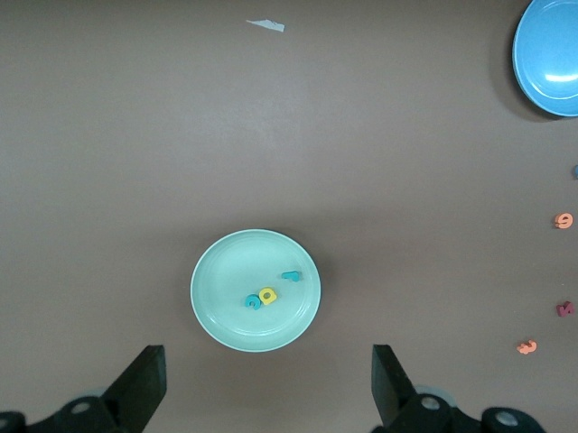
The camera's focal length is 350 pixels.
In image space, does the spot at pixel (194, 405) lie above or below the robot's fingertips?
below
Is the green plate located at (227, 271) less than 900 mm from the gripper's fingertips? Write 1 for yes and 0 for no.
1
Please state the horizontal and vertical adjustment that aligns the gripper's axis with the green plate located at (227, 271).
left 92 mm, down 52 mm
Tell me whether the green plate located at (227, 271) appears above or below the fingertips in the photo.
above
